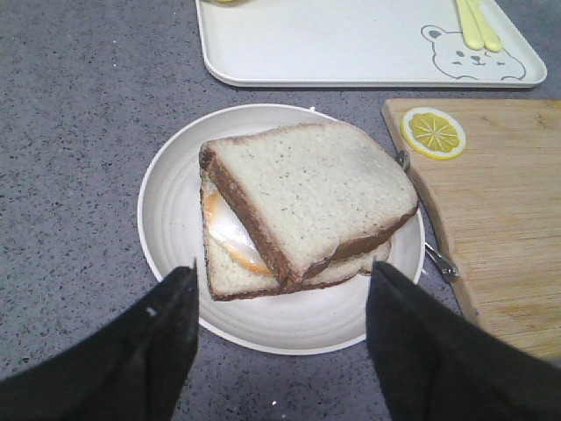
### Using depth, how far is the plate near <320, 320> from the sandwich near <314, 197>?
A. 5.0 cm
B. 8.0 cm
B

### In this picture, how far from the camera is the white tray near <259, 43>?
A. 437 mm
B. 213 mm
A

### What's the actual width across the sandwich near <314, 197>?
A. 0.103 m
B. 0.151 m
B

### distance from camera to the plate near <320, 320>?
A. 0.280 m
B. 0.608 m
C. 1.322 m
A

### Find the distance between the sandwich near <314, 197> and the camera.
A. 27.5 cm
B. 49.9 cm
A

